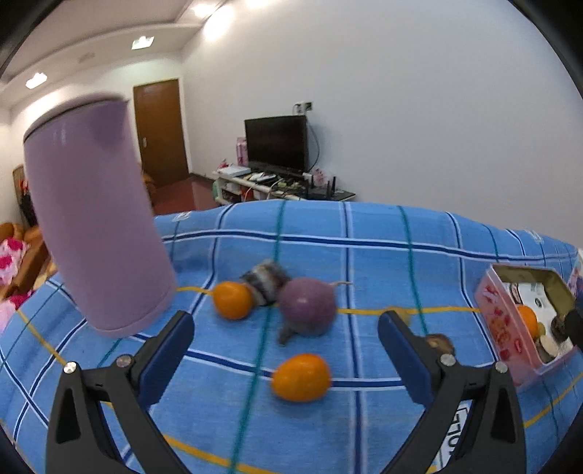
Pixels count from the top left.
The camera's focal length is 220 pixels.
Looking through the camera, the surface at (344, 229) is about 10 inches away.
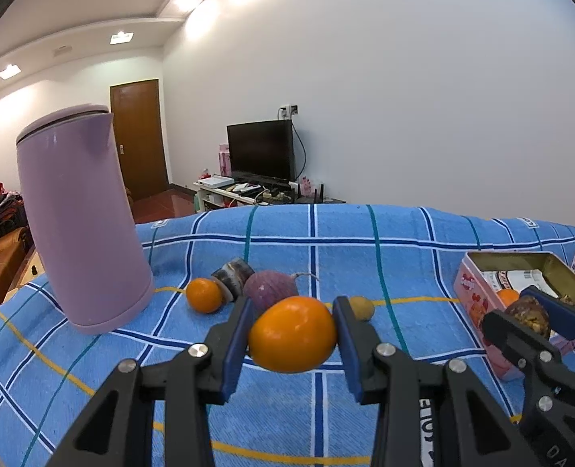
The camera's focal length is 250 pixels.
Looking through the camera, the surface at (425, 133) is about 42 inches away.
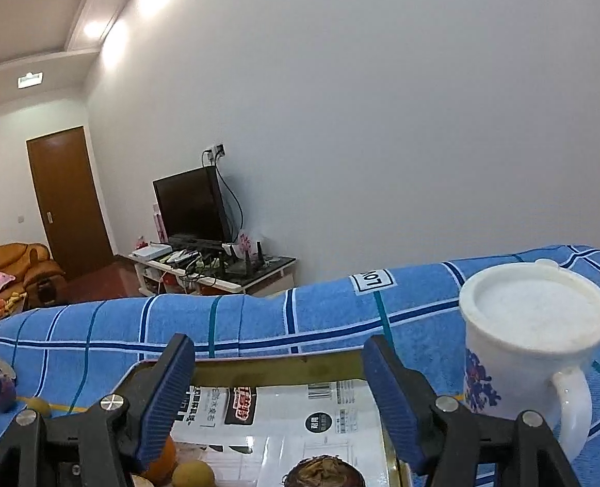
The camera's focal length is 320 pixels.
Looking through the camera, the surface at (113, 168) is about 123 inches away.
